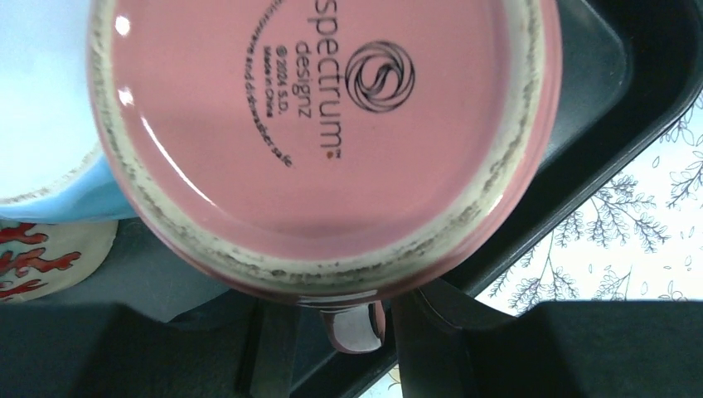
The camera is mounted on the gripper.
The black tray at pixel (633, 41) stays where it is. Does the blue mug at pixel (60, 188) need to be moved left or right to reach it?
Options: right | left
right
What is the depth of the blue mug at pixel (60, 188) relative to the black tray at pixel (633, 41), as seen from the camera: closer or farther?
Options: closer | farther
closer
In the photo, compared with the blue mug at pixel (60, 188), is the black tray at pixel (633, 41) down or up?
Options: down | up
up
